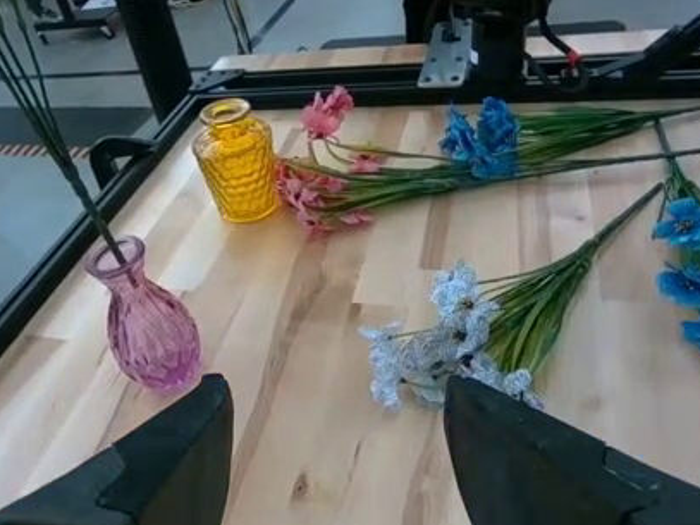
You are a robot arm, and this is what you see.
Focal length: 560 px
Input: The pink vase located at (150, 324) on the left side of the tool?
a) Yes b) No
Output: a)
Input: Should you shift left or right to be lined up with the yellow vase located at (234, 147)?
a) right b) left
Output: b)
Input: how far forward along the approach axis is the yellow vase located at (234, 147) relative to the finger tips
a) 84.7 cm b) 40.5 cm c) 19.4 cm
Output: b)
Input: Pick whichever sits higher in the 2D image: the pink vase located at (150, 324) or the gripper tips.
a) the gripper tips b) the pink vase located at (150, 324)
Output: b)
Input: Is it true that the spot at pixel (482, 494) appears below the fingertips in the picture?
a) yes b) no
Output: a)
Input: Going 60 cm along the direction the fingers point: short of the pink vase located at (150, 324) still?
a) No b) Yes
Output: a)
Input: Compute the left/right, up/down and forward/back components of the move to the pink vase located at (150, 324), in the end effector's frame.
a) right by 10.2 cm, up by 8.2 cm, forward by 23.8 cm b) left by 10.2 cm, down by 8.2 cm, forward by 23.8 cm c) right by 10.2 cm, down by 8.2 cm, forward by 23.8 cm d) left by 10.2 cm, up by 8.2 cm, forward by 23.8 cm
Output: b)
